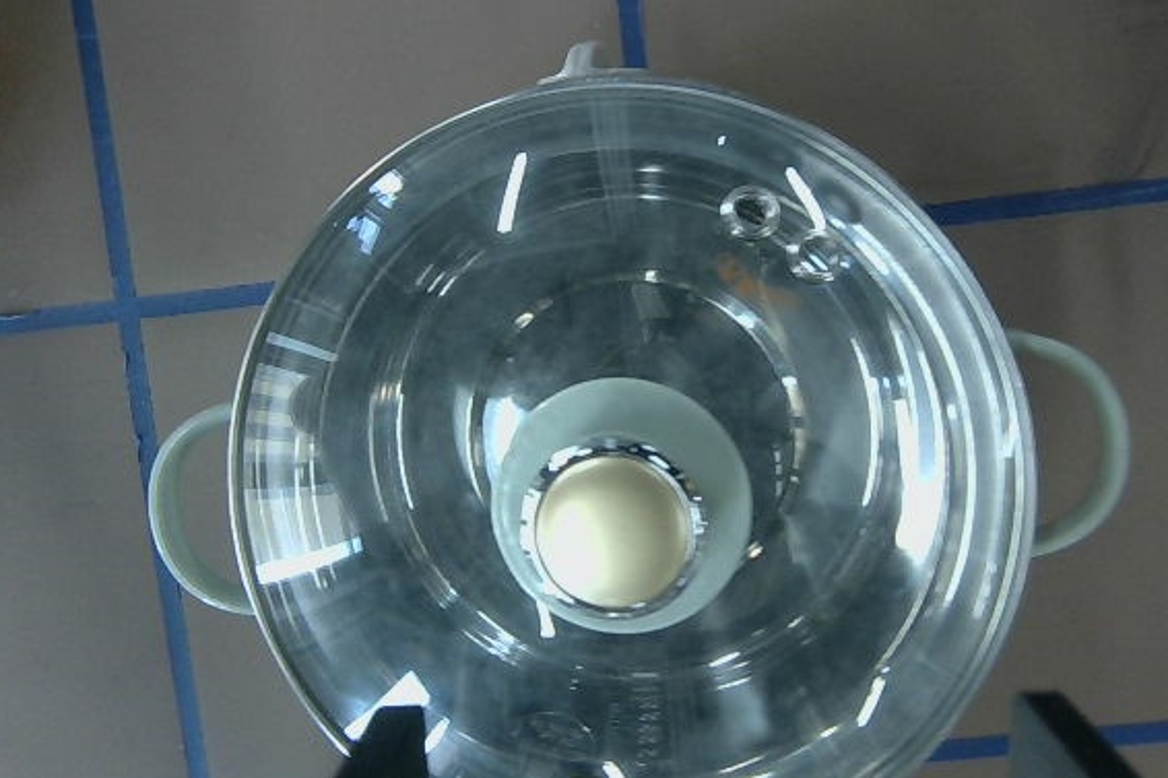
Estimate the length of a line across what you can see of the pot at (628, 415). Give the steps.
True size: about 23.6 cm
Edge pixels: (311, 238), (957, 714)
Size in the image = sqrt((957 - 311)^2 + (714 - 238)^2) = 802 px
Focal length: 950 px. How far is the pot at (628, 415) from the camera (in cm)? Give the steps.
Depth = focal length * true size / size in the image = 950 * 23.6 / 802 = 28.0 cm
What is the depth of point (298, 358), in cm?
30.2
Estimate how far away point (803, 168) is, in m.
0.274
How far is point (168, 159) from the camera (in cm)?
43.2
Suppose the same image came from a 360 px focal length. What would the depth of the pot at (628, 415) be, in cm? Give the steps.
Depth = focal length * true size / size in the image = 360 * 23.6 / 802 = 10.6 cm
